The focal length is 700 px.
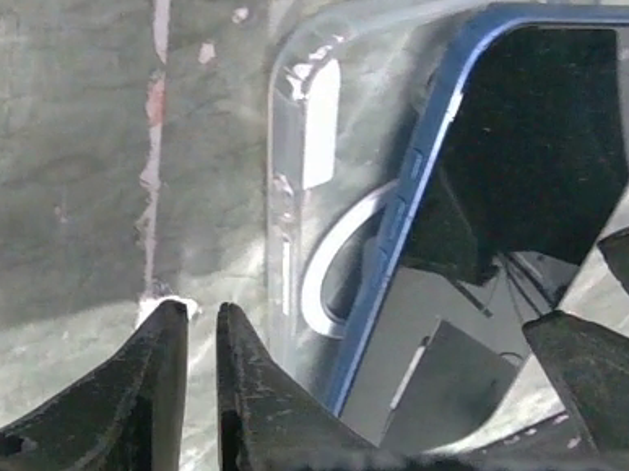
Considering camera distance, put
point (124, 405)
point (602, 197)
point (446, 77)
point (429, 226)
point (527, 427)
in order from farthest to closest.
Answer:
point (527, 427) > point (602, 197) > point (429, 226) > point (446, 77) > point (124, 405)

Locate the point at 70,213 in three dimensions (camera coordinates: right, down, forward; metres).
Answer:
(-0.046, -0.004, 0.128)

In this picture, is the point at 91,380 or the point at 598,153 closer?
the point at 91,380

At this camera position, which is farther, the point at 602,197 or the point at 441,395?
the point at 441,395

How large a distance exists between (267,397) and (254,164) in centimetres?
6.5

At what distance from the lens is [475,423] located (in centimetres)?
23.8

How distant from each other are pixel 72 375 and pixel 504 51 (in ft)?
0.373

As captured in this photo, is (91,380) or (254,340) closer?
(91,380)

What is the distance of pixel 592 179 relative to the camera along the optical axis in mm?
173

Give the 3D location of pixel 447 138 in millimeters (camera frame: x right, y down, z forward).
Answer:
(26, -19, 144)

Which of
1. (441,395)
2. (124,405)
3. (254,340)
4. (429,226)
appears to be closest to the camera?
(124,405)

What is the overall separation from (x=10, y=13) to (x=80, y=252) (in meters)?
0.050

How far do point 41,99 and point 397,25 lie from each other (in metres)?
0.072

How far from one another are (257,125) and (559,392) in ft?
0.355

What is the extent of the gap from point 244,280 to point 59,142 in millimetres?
62

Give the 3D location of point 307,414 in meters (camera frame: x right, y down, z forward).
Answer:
(-0.001, 0.022, 0.087)

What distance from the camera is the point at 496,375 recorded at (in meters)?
0.221

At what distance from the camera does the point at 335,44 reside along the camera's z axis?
0.138 m

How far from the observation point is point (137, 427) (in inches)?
3.20

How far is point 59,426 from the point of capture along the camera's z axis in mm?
78

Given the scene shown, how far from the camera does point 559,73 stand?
0.479 feet

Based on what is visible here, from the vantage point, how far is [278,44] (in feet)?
0.428

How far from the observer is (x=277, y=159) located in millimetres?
148
